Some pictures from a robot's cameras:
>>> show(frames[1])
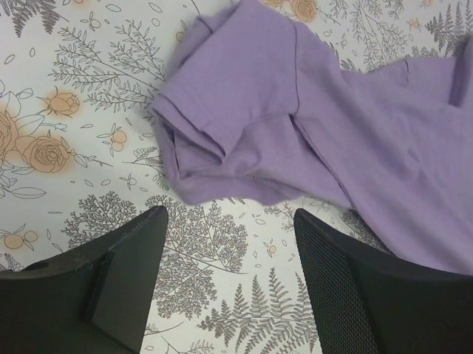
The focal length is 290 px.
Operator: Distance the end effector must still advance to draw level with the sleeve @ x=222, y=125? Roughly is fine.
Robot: 9 cm
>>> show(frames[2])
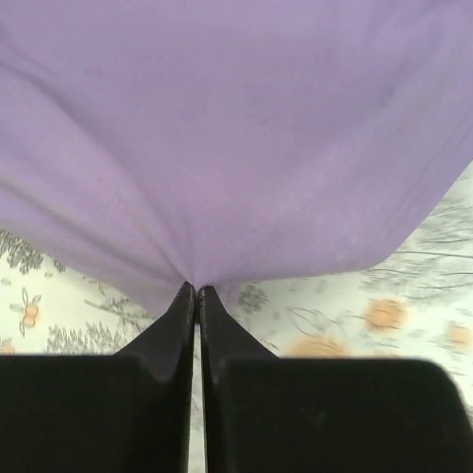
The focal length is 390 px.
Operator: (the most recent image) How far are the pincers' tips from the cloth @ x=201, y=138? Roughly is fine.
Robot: 13 cm
